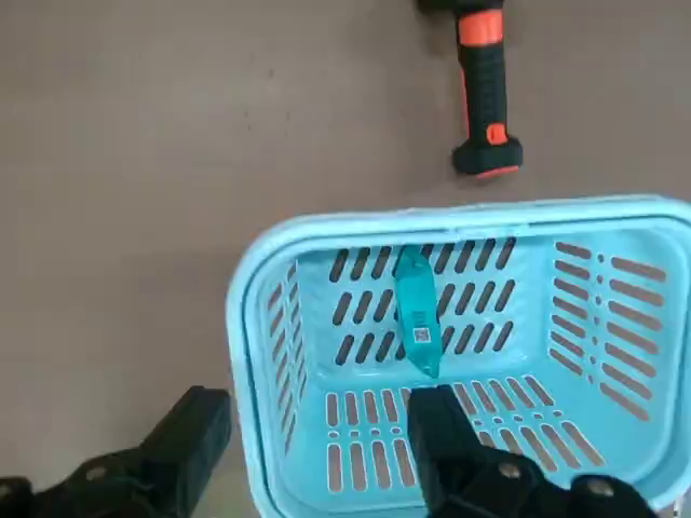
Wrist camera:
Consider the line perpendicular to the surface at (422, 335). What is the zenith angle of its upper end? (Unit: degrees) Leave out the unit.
10
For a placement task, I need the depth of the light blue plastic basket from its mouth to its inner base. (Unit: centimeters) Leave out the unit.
18.0
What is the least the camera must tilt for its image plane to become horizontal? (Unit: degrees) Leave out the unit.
13
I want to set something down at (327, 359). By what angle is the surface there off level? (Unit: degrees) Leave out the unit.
2
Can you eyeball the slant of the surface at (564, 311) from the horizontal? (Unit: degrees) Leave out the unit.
86
